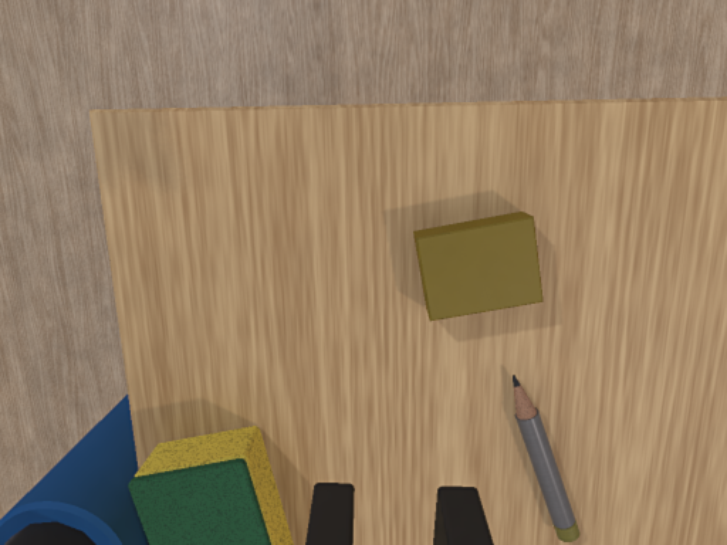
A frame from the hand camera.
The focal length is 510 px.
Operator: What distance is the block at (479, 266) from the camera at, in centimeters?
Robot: It's 26.7 cm away.
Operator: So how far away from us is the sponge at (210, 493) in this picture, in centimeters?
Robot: Roughly 28.4 cm from the viewpoint.
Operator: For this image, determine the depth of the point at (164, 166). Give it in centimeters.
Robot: 28.3 cm.
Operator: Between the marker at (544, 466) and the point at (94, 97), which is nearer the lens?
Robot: That would be the marker at (544, 466).
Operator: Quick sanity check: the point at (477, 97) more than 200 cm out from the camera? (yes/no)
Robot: no
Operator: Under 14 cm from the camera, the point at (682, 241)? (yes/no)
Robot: no
